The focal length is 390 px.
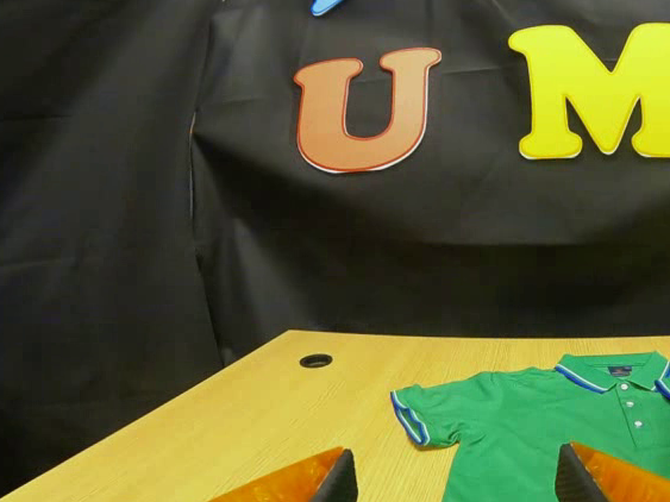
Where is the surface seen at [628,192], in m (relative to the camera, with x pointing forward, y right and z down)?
(0.450, 0.437, -0.117)

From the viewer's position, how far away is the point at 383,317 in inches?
27.43

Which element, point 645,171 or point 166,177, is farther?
point 166,177

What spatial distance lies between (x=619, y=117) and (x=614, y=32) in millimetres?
191

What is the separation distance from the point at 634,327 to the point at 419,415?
42.7 centimetres

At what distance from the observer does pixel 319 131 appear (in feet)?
2.279

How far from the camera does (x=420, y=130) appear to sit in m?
0.614

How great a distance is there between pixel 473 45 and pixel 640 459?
0.739 meters

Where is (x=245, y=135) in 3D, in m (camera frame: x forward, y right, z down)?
(0.742, -0.196, -0.265)

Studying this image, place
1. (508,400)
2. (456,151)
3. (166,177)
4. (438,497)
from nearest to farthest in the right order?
(438,497)
(508,400)
(456,151)
(166,177)

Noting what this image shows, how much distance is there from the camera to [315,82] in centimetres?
70.0

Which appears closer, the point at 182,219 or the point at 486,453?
the point at 486,453

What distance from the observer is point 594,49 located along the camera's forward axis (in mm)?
444

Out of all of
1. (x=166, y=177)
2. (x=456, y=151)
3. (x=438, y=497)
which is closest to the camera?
(x=438, y=497)

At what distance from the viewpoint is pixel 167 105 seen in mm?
703

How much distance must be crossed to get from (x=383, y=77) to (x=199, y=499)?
750 mm

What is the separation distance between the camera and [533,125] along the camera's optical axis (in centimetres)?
52.4

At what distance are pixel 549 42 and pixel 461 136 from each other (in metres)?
0.256

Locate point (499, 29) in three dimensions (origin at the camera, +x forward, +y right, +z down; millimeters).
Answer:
(534, 248, -466)

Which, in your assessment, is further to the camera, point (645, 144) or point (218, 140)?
point (218, 140)

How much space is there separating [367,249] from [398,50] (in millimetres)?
436

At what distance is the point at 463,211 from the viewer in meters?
0.591

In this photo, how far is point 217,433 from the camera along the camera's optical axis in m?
0.384
